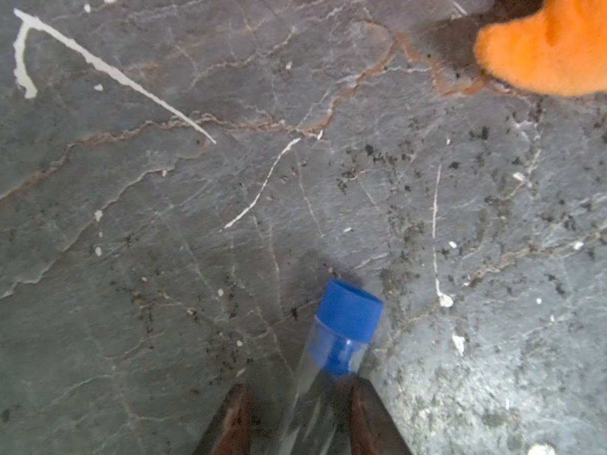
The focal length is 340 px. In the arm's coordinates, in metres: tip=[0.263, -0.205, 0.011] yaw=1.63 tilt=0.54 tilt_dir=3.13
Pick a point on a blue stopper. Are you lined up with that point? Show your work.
Blue stopper: pixel (349, 312)
Going straight down, the gripper lands at: (300, 405)
Offset right in the picture ≈ 0.013 m
Offset up in the picture ≈ 0.026 m
Picture right, in the arm's axes = (cos(yaw), sin(yaw)) = (cos(1.63), sin(1.63)) = (-0.059, 0.998)
Picture up, in the arm's axes = (-sin(yaw), cos(yaw)) = (-0.998, -0.059)
Move = offset right × picture right + offset up × picture up = 0.013 × (-0.059, 0.998) + 0.026 × (-0.998, -0.059) = (-0.027, 0.011) m
Goal = tip + move = (0.263, -0.205) + (-0.027, 0.011) = (0.236, -0.194) m
Length of the move = √((-0.027)² + 0.011²) = 0.029 m
Lined up (within 0.02 m)? 0.029 ≥ 0.02, so no
